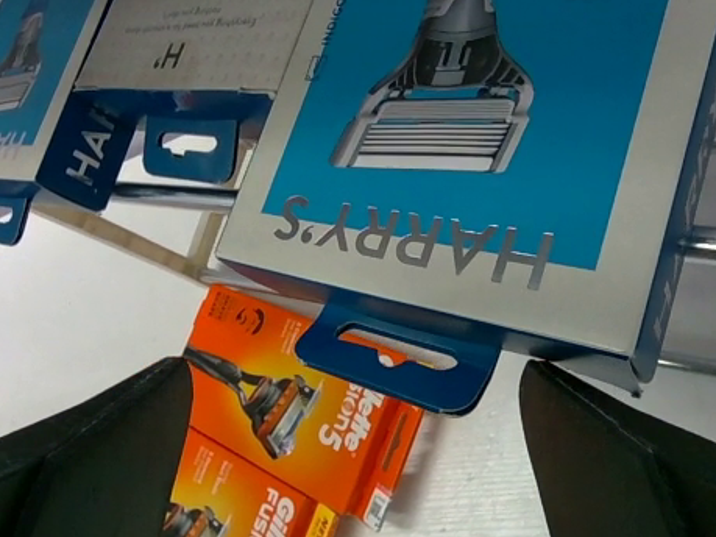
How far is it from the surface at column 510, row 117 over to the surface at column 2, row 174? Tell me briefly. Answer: ~217 millimeters
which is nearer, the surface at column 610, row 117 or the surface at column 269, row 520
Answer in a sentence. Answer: The surface at column 610, row 117 is closer to the camera.
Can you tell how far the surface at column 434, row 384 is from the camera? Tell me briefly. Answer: About 133 millimeters from the camera.
